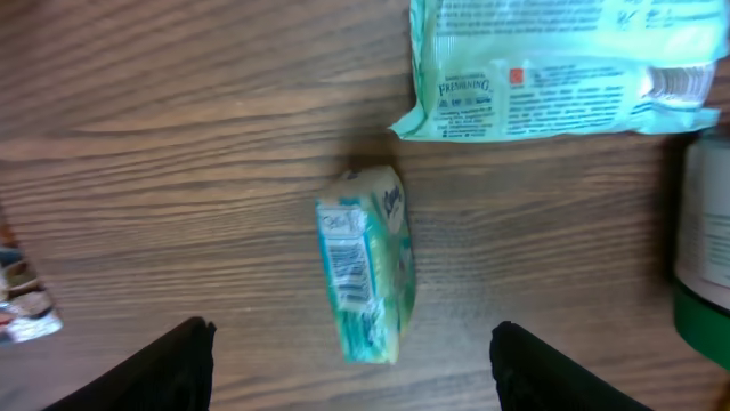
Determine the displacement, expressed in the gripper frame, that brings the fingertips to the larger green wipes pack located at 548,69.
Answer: 7 centimetres to the right / 6 centimetres up / 7 centimetres forward
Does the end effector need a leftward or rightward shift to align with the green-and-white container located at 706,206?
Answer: right
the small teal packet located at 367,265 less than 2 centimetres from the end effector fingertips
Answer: no
